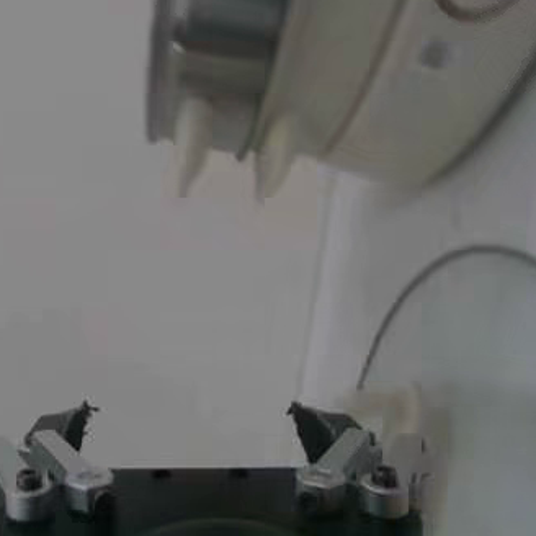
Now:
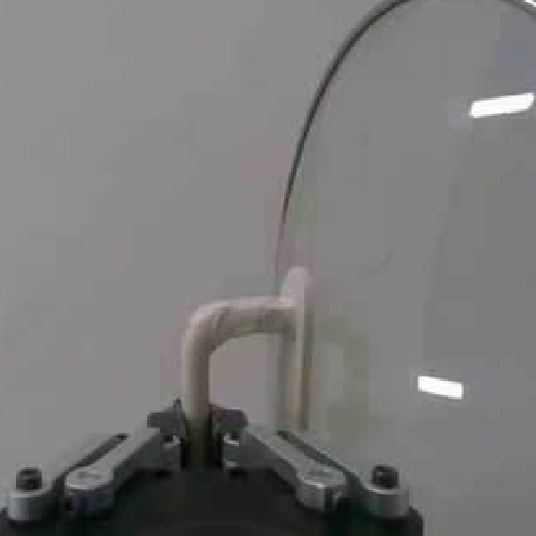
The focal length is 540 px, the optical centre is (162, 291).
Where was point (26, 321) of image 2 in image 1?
out of view
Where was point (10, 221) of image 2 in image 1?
out of view
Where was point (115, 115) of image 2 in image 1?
out of view
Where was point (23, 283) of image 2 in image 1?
out of view
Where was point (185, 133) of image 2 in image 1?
out of view
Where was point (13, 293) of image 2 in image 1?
out of view
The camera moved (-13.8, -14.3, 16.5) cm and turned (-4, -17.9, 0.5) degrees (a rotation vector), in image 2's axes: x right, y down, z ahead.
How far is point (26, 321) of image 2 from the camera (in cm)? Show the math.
In image 1: out of view, so can't triangulate
Estimated depth: about 55.0 cm
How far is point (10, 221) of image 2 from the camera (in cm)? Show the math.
In image 1: out of view, so can't triangulate
Estimated depth: about 55.9 cm
